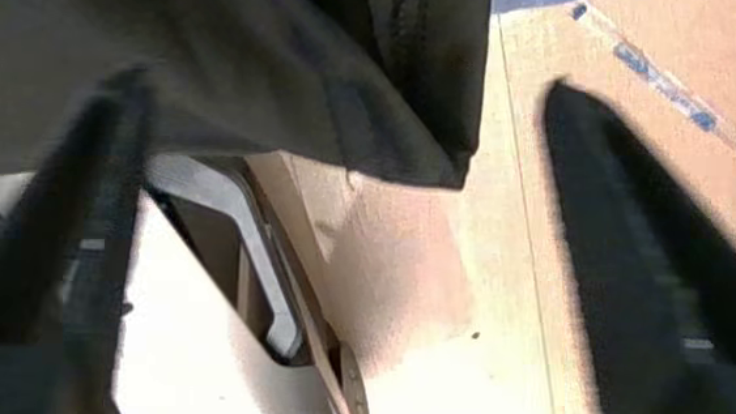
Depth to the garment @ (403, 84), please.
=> roughly 154mm
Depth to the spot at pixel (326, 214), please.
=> roughly 797mm
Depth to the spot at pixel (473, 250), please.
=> roughly 821mm
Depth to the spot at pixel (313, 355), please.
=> roughly 614mm
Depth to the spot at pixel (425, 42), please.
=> roughly 148mm
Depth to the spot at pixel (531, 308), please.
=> roughly 863mm
